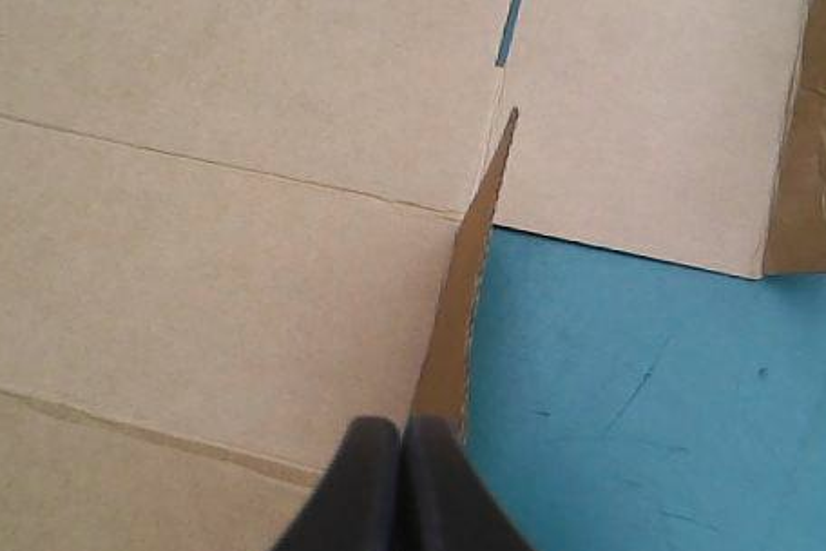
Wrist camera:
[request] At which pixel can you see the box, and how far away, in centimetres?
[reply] x=138, y=180, 35 centimetres
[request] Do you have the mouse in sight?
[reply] nope
